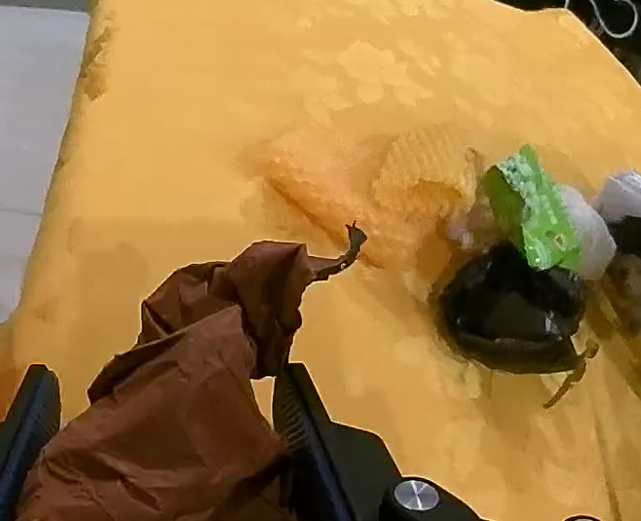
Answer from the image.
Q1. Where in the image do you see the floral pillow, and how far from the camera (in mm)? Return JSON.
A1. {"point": null, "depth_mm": null}

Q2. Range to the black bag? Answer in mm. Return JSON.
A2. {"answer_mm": 220}

